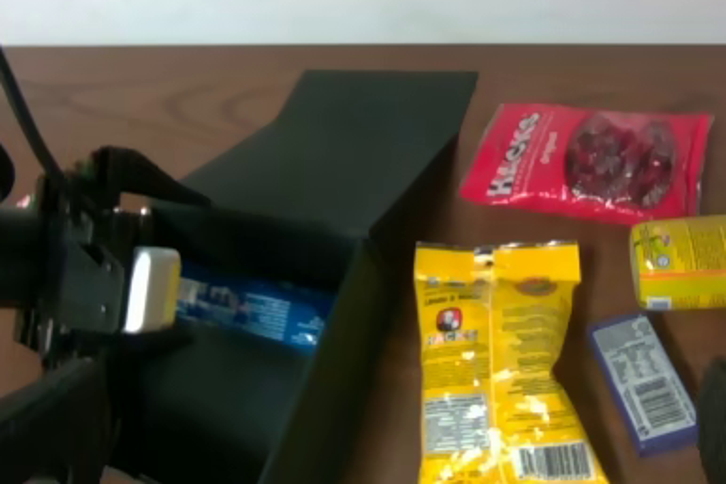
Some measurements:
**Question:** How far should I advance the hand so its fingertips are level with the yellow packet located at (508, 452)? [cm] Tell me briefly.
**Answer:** About 17.8 centimetres.

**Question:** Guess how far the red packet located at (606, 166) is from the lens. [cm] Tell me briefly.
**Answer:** Its depth is about 44.2 centimetres.

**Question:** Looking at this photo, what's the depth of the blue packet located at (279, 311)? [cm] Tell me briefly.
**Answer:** 43.7 centimetres, roughly.

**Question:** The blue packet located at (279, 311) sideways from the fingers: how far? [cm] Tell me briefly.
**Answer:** Estimate: 8.3 centimetres to the left.

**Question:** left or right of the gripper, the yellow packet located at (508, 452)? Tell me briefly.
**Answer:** My answer: right.

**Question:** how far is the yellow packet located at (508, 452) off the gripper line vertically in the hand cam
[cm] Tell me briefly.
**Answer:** 21.0 centimetres down in the wrist view.

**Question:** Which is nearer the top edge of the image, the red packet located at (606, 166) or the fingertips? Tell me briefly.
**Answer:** The red packet located at (606, 166) is nearer the top of the image than the fingertips.

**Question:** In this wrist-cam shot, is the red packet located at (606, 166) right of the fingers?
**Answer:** yep

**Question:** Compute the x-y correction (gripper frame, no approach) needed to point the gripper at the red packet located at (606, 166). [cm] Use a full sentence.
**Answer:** The gripper should go 15.2 centimetres to the right and 10.1 centimetres down.

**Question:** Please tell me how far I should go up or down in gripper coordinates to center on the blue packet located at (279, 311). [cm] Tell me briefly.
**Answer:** You'd move 19.4 centimetres down.

